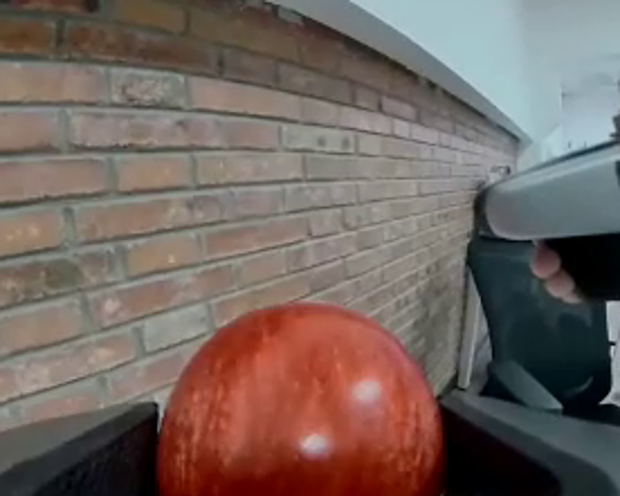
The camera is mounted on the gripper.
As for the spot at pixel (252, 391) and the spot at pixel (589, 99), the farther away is the spot at pixel (589, 99).
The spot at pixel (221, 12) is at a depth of 45.2 centimetres.
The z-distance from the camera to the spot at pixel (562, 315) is 90.7 centimetres.
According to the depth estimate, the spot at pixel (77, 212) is 35.0 centimetres from the camera.
